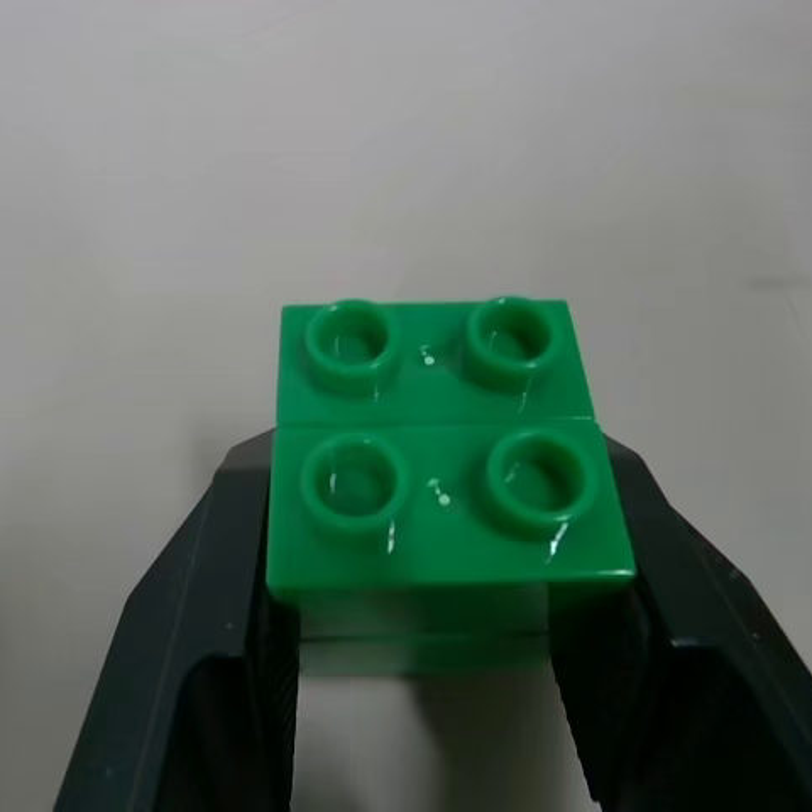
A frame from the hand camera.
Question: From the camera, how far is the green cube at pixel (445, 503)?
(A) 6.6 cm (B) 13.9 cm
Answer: (A)

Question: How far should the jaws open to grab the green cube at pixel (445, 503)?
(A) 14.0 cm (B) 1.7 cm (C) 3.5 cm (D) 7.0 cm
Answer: (C)

